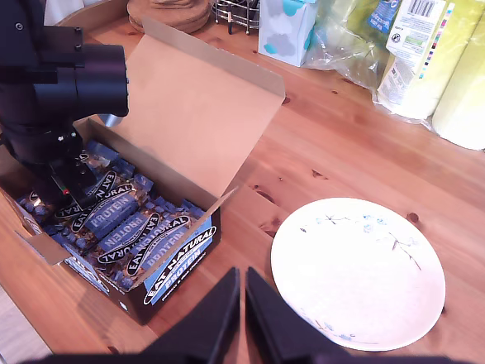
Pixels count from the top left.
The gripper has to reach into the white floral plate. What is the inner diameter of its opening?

~7.0 inches.

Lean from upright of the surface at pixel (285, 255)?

~53 degrees.

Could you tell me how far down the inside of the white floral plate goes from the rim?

~1.0 inches.

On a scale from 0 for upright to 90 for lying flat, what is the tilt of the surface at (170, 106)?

~62 degrees.

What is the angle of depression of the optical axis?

~48 degrees.

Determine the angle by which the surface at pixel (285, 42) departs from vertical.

~3 degrees.

